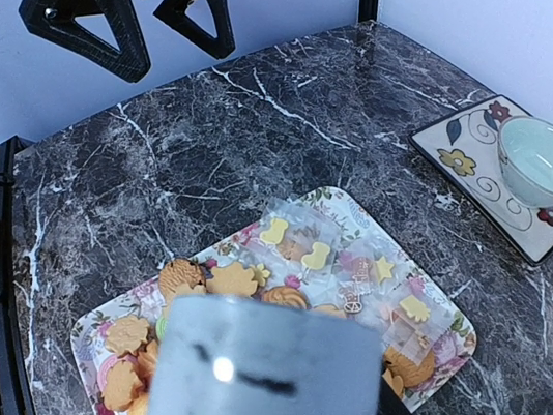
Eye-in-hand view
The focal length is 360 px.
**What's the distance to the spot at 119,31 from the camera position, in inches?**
Close to 5.7 inches.

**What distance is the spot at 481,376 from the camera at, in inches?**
Approximately 9.4 inches.

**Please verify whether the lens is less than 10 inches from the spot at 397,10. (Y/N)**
N

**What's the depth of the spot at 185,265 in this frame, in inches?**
11.7 inches or so.

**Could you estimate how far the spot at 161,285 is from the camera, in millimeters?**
288 millimeters.

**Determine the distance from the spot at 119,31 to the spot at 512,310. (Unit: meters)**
Estimated: 0.366 meters.

